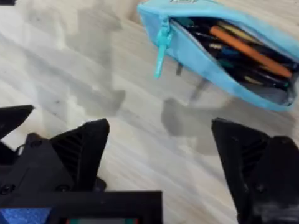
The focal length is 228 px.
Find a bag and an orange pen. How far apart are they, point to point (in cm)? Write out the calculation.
Bag: at (230, 52), depth ≈ 29.5 cm
Orange pen: at (249, 50), depth ≈ 28.3 cm
Difference across the image ≈ 1.9 cm
Depth difference = 29.5 - 28.3 = 1.2 cm
Distance = sqrt(difference across the image^2 + depth difference^2) = sqrt(1.9^2 + 1.2^2) = 2.2 cm
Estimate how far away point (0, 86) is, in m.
0.49
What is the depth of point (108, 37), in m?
0.39
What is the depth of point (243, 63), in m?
0.29
